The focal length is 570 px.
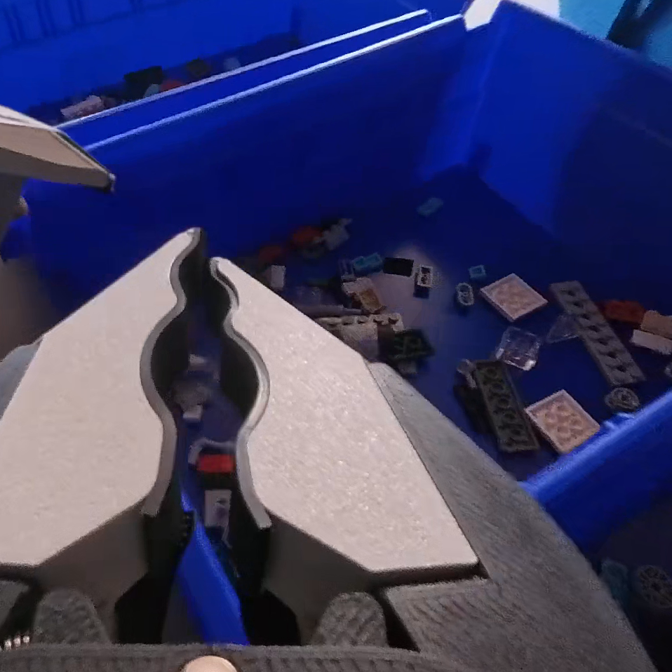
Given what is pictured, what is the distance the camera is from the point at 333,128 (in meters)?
0.308

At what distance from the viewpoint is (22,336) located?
0.939 ft

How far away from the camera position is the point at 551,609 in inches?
2.77

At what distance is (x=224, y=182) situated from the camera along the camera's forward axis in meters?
0.287

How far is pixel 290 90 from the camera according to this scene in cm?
27.3

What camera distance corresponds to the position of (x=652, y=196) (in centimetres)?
31.6

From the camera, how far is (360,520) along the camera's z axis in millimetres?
74

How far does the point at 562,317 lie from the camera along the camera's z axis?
1.076 feet

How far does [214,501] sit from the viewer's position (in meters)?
0.244
